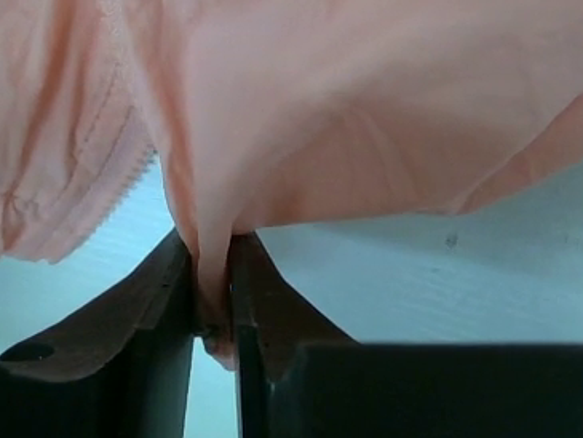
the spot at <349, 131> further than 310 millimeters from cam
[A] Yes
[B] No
[B]

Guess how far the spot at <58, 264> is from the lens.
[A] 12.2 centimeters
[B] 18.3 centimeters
[B]

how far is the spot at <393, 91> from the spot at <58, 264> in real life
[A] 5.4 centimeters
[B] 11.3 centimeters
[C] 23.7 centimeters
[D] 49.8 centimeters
[B]

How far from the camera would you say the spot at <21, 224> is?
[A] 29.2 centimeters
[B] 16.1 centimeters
[B]

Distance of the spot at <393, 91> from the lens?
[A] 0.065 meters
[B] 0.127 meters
[B]

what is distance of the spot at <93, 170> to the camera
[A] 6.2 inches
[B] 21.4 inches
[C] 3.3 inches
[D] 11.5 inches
[A]

